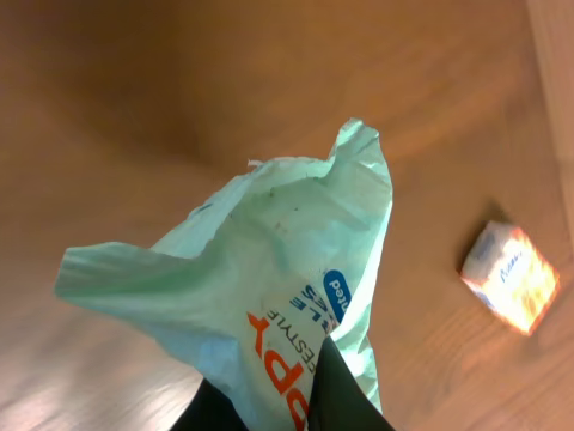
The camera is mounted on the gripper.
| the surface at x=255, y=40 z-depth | 0.21 m |
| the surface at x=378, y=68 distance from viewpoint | 0.25 m |
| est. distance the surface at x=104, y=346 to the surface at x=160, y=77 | 0.14 m |
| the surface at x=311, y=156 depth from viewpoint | 0.24 m |
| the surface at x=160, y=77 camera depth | 0.19 m |
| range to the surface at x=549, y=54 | 0.31 m |
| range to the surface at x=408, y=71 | 0.26 m |
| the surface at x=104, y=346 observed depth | 0.20 m |
